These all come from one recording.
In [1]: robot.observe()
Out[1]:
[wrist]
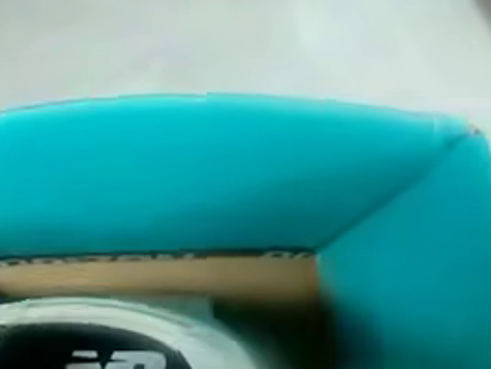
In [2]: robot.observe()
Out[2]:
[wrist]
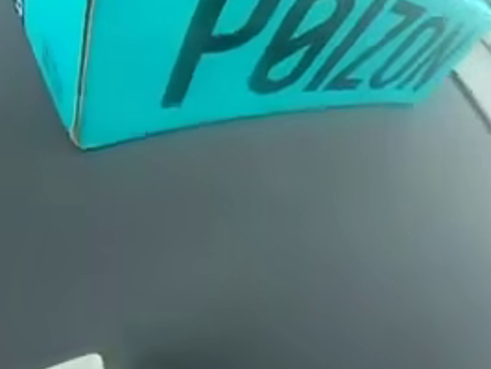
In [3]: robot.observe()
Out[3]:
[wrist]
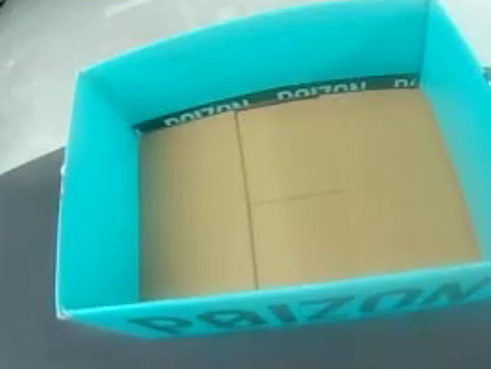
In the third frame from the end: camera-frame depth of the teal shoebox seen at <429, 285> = 13 cm
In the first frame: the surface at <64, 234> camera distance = 16 cm
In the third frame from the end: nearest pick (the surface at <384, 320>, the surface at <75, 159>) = the surface at <75, 159>
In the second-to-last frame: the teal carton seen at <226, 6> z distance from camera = 18 cm
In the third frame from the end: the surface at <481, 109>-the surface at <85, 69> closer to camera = the surface at <85, 69>
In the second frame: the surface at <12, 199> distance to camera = 19 cm
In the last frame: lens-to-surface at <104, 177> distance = 41 cm
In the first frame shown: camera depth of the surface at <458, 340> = 11 cm
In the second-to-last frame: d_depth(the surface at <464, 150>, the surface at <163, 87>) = 23 cm
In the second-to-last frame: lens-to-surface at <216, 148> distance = 26 cm
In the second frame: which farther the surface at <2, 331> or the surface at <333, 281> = the surface at <333, 281>
